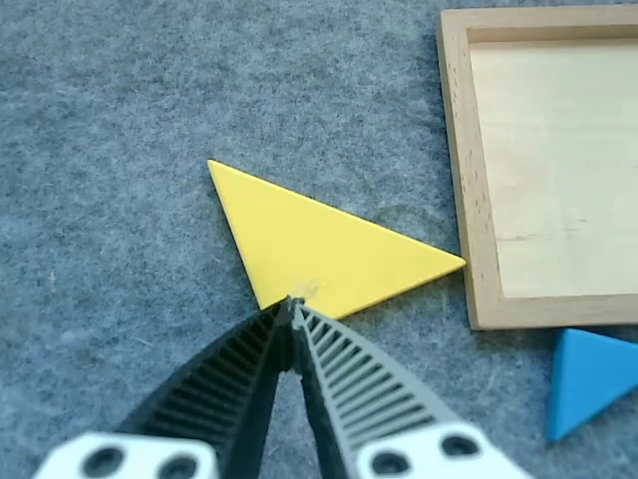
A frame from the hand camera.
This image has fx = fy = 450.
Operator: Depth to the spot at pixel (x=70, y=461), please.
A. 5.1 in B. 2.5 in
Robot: B
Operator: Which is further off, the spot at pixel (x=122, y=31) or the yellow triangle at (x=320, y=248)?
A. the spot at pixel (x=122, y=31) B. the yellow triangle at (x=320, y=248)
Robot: A
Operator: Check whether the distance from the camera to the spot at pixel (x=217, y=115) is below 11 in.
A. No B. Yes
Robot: B
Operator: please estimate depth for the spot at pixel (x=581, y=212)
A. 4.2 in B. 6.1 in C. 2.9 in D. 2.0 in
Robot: B
